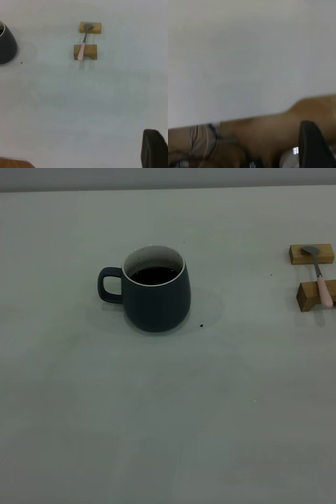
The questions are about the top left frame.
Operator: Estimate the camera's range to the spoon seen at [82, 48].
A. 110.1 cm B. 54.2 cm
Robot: B
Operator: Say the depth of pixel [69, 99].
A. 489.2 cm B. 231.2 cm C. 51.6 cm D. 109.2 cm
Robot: C
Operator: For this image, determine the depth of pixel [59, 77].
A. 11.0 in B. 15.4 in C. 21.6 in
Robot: C
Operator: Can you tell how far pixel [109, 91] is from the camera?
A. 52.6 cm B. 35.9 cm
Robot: A
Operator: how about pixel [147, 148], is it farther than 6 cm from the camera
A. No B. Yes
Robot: B
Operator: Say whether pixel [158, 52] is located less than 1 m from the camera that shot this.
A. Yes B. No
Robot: A
